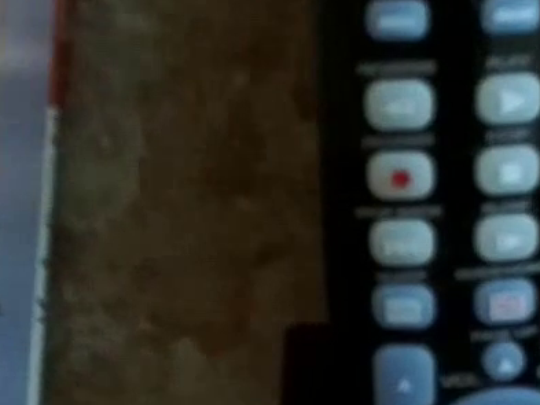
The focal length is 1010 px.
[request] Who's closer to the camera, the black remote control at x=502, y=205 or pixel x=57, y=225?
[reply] The black remote control at x=502, y=205
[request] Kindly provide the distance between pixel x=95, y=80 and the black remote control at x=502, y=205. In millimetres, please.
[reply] 65 millimetres
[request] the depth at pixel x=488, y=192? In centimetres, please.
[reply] 13.0 centimetres
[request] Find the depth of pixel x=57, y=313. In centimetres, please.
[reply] 17.2 centimetres
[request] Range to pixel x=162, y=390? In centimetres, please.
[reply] 17.8 centimetres
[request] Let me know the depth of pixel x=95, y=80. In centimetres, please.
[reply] 15.6 centimetres
